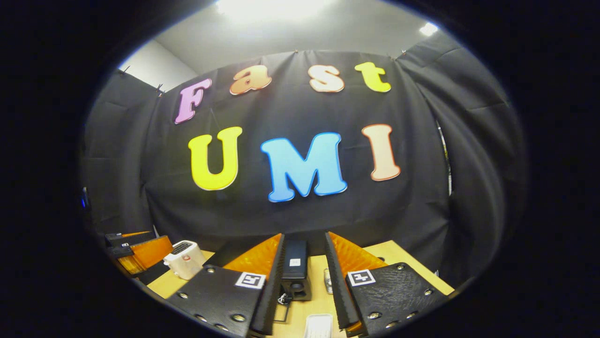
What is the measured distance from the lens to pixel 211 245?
0.613 metres

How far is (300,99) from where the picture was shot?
0.622 metres

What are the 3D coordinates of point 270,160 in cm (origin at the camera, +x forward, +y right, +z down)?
(62.2, -13.0, -5.5)

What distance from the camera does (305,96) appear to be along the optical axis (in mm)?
621

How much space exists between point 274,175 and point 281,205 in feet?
0.485

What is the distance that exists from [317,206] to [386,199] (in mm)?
331

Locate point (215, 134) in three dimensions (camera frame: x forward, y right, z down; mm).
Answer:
(625, -417, -208)

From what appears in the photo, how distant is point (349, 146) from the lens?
616mm

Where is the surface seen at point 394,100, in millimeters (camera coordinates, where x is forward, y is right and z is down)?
(605, 506, -441)

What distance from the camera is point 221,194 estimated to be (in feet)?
2.046

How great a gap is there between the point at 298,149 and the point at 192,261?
739 millimetres

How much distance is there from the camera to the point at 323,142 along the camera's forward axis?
2.027ft

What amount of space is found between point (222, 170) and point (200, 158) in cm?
15.3

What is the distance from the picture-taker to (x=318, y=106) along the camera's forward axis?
2.034 feet

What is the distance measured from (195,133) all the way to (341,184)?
775 millimetres

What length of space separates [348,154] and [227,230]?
27.44 inches

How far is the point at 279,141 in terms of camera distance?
0.622 meters

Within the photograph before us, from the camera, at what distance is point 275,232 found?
619 millimetres
